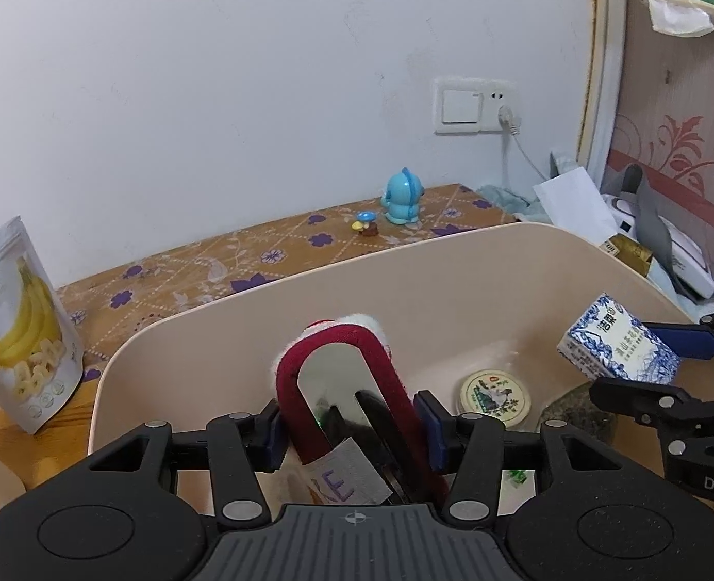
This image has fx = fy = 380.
So is the red headband located at column 342, row 366 further from the camera than 0.07 m, would you say?
=> yes
Is the beige tub located at column 213, row 324 at less than 0.1 m from the camera?
=> no
Depth check: which is nearer the camera, the spot at column 54, row 160 or the spot at column 237, row 448?
=> the spot at column 237, row 448
The spot at column 610, row 333 and the spot at column 213, row 169: which is further from the camera?
=> the spot at column 213, row 169
